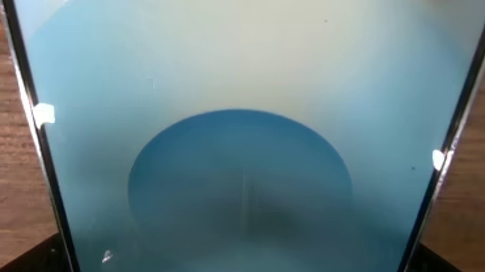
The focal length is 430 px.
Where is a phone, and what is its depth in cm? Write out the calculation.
Position in the image: (252, 107)
Edge pixels: (30, 131), (454, 149)
Span in pixels = sqrt((454 - 30)^2 + (149 - 131)^2) = 424 px
Real span ≈ 7.4 cm
Distance = focal length * real span / span in pixels = 430 * 7.4 / 424 = 7.5 cm
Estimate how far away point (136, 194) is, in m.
0.078
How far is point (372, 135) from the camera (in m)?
0.071
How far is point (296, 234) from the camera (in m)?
0.082
